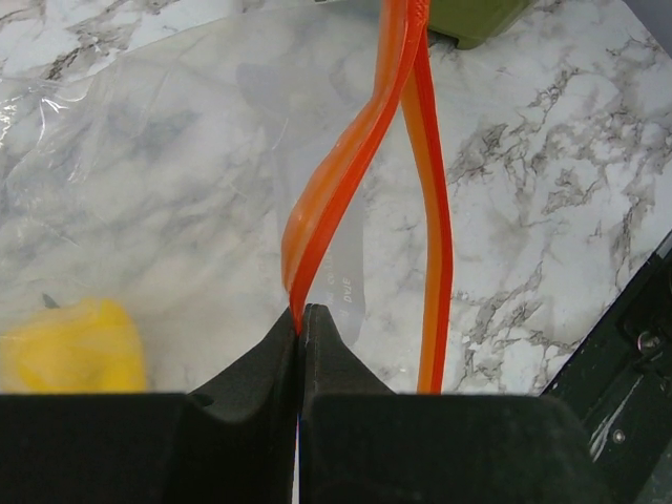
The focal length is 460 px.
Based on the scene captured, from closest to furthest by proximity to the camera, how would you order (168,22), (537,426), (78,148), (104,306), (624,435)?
(537,426) < (104,306) < (78,148) < (168,22) < (624,435)

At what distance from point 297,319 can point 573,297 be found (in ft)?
1.324

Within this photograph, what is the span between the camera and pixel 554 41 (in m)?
0.534

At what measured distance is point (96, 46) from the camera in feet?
1.199

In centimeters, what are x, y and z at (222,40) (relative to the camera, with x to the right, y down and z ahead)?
(-10.1, -18.8, 40.2)

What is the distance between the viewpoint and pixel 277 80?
40.8 cm

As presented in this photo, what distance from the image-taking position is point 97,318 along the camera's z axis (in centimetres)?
31.5

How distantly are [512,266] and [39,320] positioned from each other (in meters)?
0.394

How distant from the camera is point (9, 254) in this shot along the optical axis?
1.011 ft

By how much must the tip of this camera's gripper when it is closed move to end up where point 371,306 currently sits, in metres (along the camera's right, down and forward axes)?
(0.039, 0.025, 0.231)

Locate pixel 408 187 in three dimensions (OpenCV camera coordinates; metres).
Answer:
(0.067, -0.059, 0.421)

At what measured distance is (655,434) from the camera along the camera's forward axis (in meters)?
0.430

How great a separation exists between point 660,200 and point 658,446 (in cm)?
26.6

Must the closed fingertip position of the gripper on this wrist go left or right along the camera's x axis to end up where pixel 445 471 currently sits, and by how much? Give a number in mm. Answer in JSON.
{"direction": "right", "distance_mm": 18}

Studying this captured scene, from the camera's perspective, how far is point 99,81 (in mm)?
359

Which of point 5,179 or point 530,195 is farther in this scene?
point 530,195

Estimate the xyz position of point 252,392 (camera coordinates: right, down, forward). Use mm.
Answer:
(-14, 24, 77)

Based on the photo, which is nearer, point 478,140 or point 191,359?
point 191,359

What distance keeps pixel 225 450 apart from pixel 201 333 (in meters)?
0.304

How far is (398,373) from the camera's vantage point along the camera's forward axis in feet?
1.221

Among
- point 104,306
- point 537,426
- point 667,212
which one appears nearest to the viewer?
point 537,426

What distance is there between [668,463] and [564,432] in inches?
20.69

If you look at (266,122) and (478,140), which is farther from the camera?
(478,140)

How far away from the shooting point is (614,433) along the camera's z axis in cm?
41.7

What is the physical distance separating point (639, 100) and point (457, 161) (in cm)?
28.7

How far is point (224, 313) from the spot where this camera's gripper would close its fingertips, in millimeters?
209

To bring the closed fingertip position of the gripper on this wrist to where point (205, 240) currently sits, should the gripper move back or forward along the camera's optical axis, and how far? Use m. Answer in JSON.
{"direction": "forward", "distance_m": 0.204}
